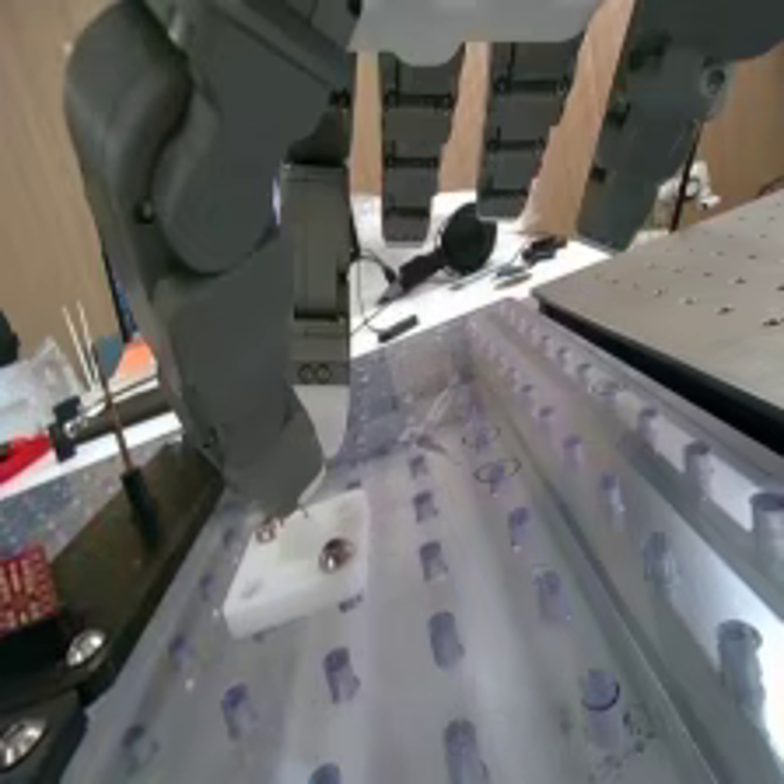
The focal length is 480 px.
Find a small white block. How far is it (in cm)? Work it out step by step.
Position in the image: (292, 568)
Opposite edges: (229, 593), (365, 536)
Apparent size = √((365 − 229)² + (593 − 536)²) = 147 px
Actual size ≈ 4.0 cm
Depth = focal length × actual size / apparent size = 480 × 4.0 / 147 = 13.1 cm
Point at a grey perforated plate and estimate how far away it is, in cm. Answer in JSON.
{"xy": [708, 288], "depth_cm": 23.3}
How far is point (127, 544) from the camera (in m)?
0.19
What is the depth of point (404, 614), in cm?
11.5
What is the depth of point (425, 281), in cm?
98.4
